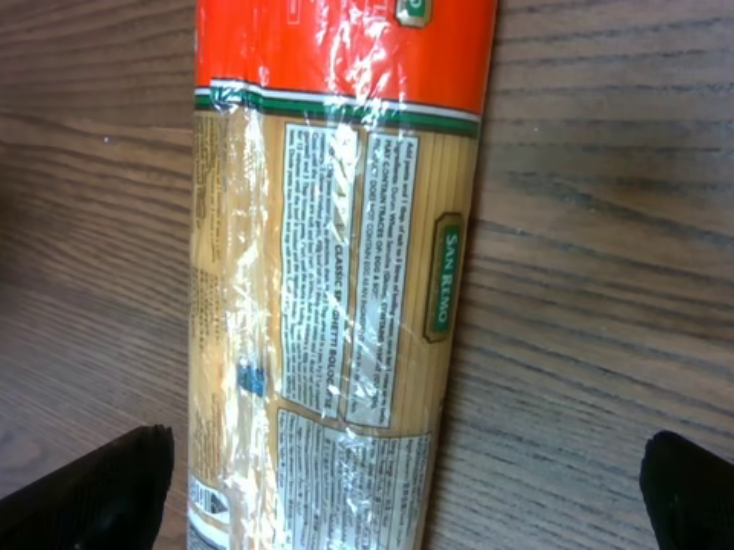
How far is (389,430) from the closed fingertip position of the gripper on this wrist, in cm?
3.6

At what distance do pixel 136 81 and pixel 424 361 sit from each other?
153 mm

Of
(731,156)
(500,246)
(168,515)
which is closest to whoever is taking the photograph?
(731,156)

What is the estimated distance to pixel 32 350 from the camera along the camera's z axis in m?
0.25

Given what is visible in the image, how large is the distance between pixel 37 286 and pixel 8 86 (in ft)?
0.29

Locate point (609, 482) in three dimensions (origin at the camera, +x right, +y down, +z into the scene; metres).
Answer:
(0.066, 0.057, 0.130)

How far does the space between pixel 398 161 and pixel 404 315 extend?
37mm

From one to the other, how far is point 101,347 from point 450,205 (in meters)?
0.18

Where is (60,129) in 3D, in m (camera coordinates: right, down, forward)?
(-0.128, -0.061, 0.217)

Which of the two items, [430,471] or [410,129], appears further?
[430,471]

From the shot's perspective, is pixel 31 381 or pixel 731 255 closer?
pixel 731 255

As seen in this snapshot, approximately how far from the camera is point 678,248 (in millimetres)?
113

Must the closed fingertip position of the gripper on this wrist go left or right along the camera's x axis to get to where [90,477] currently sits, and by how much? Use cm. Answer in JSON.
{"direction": "left", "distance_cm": 4.8}

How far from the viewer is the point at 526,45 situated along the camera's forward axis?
0.405ft

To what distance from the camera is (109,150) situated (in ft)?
0.67

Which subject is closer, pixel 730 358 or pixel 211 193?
pixel 730 358

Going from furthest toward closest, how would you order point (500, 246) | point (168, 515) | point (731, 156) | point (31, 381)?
point (31, 381) → point (168, 515) → point (500, 246) → point (731, 156)

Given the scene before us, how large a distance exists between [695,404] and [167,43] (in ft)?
0.66

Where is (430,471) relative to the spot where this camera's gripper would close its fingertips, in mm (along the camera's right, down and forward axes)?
(11, 22, 47)

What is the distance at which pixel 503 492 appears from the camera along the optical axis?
0.477 ft

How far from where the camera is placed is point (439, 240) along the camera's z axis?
12.0cm

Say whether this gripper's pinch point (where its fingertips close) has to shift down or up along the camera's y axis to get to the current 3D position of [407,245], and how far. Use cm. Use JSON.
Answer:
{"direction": "up", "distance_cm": 4.2}

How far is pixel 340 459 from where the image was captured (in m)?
0.13

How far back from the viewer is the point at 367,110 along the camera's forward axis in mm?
113

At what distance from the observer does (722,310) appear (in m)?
0.11

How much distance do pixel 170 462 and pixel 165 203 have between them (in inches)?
4.68

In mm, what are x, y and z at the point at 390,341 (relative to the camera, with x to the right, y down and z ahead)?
(6, 17, 124)
